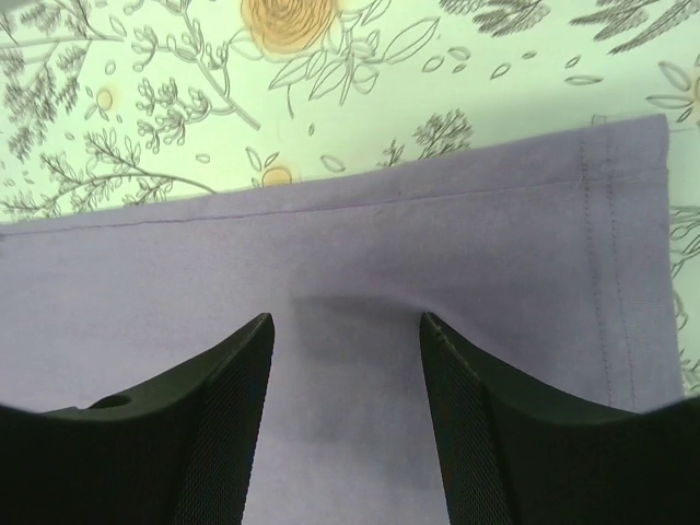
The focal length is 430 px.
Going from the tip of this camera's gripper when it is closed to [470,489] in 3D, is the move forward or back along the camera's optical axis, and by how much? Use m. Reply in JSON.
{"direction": "back", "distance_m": 0.060}

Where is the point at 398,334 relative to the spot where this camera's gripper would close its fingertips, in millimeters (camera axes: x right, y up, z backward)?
(19, -6, -10)

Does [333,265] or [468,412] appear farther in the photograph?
[333,265]

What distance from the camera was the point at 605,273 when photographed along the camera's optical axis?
0.432 feet

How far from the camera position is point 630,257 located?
0.422 ft

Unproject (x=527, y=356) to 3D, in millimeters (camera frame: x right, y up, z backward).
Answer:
(60, -30, -144)

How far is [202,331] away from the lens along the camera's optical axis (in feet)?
0.618

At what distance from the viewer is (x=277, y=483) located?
18.8 centimetres

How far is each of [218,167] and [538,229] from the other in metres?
0.124

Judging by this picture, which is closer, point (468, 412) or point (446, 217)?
point (468, 412)

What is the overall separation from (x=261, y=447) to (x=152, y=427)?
139 mm

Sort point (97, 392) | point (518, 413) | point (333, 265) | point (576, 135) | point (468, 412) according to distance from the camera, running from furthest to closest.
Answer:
point (97, 392) > point (333, 265) > point (576, 135) > point (468, 412) > point (518, 413)

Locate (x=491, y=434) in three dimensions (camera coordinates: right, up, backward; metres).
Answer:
(0.025, -0.030, -0.076)

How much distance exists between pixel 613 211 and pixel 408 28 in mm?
88

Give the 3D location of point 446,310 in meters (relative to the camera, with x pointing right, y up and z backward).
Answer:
(0.034, -0.015, -0.151)

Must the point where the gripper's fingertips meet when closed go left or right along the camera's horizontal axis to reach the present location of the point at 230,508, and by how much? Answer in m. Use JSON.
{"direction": "left", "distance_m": 0.026}

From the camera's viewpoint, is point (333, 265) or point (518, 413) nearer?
point (518, 413)

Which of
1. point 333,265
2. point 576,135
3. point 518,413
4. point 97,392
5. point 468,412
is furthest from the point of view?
point 97,392

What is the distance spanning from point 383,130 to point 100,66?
13.7 cm

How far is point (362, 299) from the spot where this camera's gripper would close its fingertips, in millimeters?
16

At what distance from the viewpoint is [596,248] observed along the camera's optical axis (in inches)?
5.17

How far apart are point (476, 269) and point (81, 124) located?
0.189 metres

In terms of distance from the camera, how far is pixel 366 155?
15.3cm

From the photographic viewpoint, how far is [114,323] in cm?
20.9

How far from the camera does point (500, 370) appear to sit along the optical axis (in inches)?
3.71

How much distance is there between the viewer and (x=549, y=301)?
138 millimetres
